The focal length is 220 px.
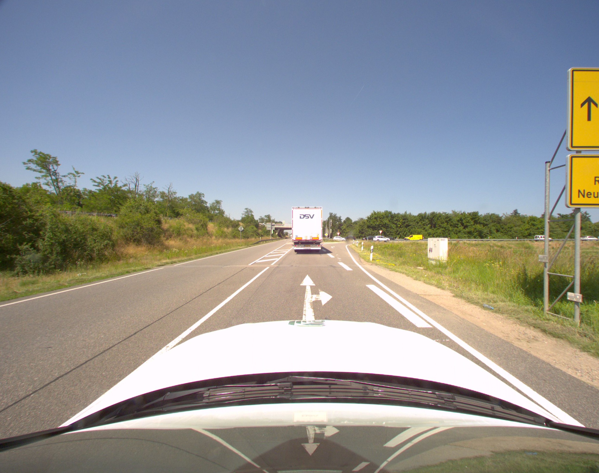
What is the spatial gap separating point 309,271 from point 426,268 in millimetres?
5756

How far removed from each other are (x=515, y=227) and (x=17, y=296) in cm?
10585

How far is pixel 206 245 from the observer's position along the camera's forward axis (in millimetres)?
26122

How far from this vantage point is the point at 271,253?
19.3m

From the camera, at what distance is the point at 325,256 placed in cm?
1703

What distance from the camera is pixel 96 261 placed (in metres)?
12.2

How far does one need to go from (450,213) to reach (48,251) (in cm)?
9319

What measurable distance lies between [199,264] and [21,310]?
7915 millimetres

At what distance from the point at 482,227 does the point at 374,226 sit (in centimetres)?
3502

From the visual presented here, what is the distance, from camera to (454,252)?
11981mm

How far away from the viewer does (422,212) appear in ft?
262

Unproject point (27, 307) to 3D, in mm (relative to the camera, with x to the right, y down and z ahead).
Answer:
(-6143, 1596, 4984)

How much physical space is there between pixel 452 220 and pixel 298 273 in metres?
86.1

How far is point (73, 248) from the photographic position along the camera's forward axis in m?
12.2

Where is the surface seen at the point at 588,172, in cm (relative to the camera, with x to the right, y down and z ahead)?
(492, -106, 387)

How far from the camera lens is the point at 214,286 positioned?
6.77m

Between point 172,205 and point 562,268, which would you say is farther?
point 172,205

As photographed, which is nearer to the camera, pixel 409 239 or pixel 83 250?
pixel 83 250

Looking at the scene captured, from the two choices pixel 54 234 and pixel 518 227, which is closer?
pixel 54 234

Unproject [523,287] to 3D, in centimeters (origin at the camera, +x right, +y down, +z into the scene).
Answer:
(539, 128, 550)

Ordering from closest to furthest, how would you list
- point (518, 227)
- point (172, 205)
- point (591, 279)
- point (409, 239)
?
point (591, 279), point (172, 205), point (409, 239), point (518, 227)

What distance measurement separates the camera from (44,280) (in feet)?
26.4

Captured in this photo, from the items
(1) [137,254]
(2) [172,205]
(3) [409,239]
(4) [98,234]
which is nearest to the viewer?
(4) [98,234]
